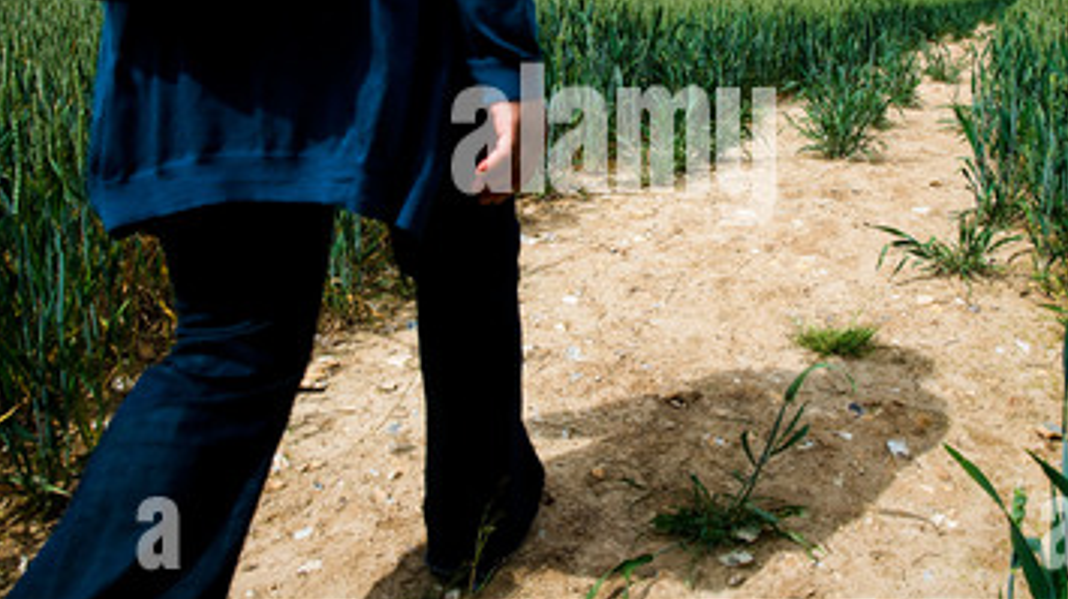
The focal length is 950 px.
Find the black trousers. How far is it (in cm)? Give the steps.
Location: (251, 392)
Edge pixels: (10, 597), (515, 296)
Size in the image = √((515 - 10)² + (597 - 296)²) = 588 px
Actual size ≈ 82.0 cm
Depth = focal length · actual size / size in the image = 950 · 82.0 / 588 = 132.5 cm
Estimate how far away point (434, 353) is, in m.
1.69
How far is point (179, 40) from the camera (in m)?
1.28
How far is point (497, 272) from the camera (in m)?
1.66
